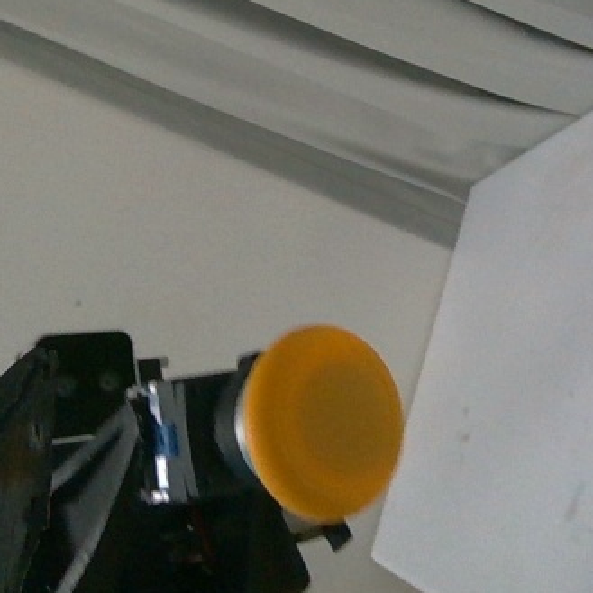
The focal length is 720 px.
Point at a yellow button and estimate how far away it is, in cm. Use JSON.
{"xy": [321, 415], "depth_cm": 11.9}
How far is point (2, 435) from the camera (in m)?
0.081
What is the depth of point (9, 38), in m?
0.847
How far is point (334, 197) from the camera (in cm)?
88.3
